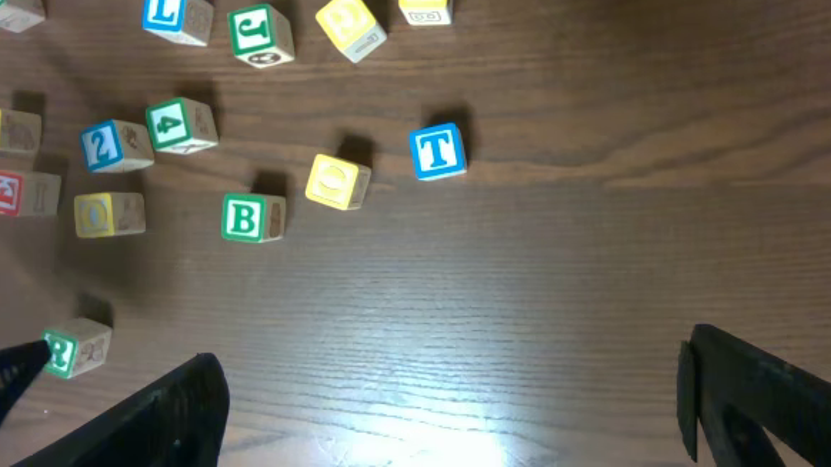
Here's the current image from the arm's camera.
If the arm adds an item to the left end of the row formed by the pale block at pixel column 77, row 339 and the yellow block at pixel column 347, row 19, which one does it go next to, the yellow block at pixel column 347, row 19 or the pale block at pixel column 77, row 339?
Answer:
the pale block
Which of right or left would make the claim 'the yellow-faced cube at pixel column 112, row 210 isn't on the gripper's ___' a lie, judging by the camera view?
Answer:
left
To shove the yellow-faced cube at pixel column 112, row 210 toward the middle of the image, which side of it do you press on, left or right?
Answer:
left
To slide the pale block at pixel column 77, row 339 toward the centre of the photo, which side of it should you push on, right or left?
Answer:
left
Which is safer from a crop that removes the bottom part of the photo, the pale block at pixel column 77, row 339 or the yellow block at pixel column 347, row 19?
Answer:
the yellow block
